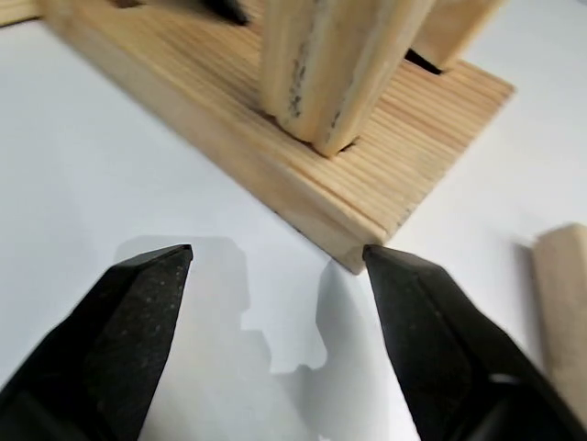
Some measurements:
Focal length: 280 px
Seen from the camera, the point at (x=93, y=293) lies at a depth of 6.3 cm.
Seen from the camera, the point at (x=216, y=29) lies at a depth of 14.3 cm.
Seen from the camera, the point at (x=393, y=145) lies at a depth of 11.4 cm.
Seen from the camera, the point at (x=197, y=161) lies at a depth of 13.4 cm.
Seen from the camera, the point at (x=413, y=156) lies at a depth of 11.2 cm.
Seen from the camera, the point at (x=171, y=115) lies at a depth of 13.5 cm.
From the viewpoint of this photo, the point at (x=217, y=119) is 11.4 cm away.
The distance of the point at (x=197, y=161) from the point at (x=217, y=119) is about 2.8 cm.
